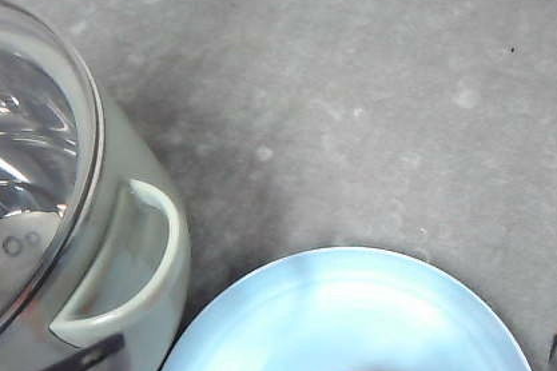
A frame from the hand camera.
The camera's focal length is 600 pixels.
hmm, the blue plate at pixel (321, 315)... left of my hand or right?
left
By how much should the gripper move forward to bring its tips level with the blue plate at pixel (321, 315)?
around 19.2 cm
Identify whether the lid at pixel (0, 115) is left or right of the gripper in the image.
left
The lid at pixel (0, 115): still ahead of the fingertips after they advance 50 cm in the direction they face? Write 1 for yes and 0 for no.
0
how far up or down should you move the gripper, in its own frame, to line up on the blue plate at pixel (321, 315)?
down by 9.7 cm
